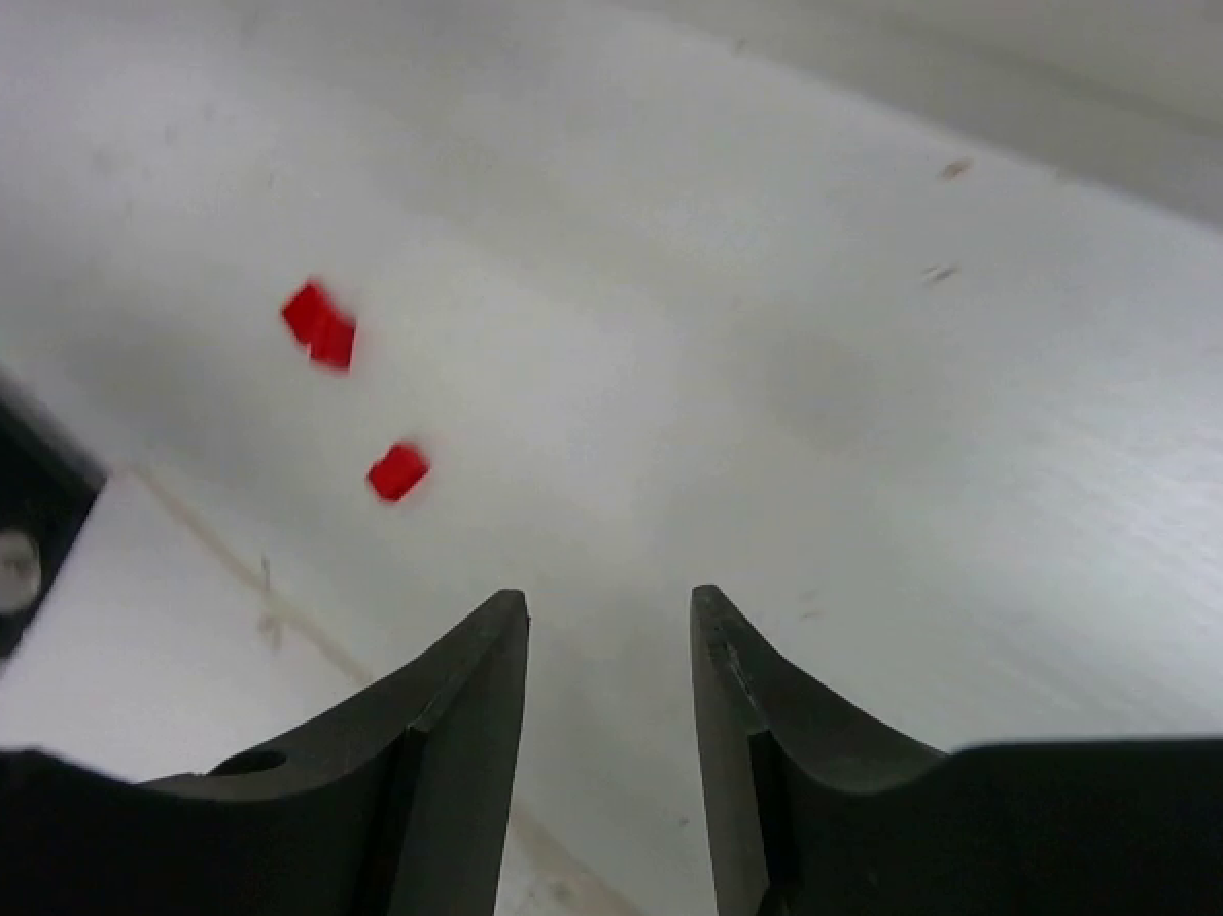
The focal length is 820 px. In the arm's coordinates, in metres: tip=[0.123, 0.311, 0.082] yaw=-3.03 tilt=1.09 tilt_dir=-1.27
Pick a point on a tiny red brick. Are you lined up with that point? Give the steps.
Tiny red brick: at (406, 464)
Spot straight below the gripper: (700, 617)
Offset right in the picture ≈ -0.087 m
Offset up in the picture ≈ 0.046 m
Picture right, in the arm's axes = (cos(yaw), sin(yaw)) = (cos(-3.03), sin(-3.03)) = (-0.994, -0.111)
Picture up, in the arm's axes = (-sin(yaw), cos(yaw)) = (0.111, -0.994)
Move = offset right × picture right + offset up × picture up = -0.087 × (-0.994, -0.111) + 0.046 × (0.111, -0.994) = (0.092, -0.036) m
Goal = tip + move = (0.123, 0.311) + (0.092, -0.036) = (0.215, 0.275) m
Length of the move = √(0.092² + (-0.036)²) = 0.099 m
Lined up (within 0.02 m)? 0.099 ≥ 0.02, so no
